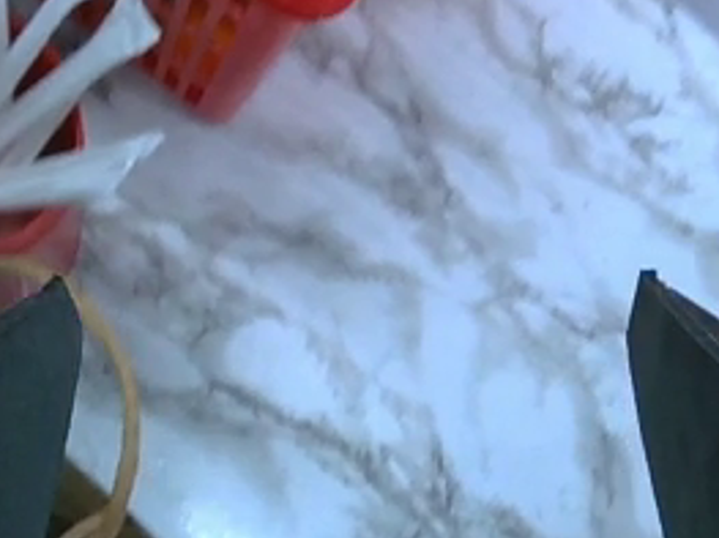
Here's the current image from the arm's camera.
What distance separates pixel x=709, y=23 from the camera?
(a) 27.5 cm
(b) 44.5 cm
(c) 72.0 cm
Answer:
c
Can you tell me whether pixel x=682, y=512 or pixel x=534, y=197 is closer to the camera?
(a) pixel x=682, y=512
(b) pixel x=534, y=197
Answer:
a
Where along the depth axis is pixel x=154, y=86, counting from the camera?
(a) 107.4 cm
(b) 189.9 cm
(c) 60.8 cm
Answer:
c
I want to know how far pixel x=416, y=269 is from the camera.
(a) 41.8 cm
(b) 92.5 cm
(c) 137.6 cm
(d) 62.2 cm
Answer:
d
